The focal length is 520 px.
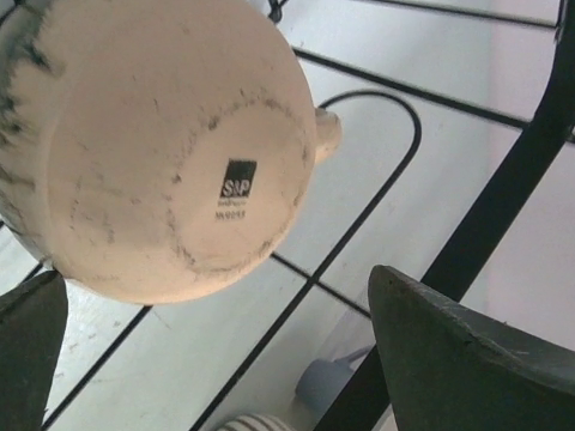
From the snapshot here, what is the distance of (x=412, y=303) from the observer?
12.1cm

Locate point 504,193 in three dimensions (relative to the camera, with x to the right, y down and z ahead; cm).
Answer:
(7.8, -0.8, 19.9)

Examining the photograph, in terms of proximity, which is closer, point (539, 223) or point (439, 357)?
point (439, 357)

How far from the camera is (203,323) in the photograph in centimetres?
33.9

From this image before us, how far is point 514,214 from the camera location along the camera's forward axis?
0.646 ft

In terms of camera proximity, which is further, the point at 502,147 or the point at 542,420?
the point at 502,147

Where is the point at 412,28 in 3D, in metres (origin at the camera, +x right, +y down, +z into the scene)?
(0.091, -0.139, 0.395)

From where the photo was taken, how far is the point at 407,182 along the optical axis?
0.49m

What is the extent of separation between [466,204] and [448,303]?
553 millimetres

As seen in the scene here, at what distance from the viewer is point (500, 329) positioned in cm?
10.1

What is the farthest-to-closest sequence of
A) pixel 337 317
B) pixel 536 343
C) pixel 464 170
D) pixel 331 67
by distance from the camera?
pixel 464 170 > pixel 337 317 > pixel 331 67 > pixel 536 343

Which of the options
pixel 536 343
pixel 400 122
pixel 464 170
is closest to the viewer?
pixel 536 343

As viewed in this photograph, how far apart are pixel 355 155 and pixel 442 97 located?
11.0 centimetres

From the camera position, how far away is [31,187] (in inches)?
4.54

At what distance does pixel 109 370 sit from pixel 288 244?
0.15 m

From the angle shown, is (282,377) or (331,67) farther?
(282,377)

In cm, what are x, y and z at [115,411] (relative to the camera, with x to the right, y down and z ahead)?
(-10.6, 12.1, 30.5)

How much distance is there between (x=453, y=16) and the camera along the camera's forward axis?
43.5 cm

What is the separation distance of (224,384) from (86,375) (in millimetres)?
136

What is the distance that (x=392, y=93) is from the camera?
0.42 m

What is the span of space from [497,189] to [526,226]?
537mm

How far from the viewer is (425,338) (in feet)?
0.37

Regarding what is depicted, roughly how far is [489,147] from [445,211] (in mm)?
93
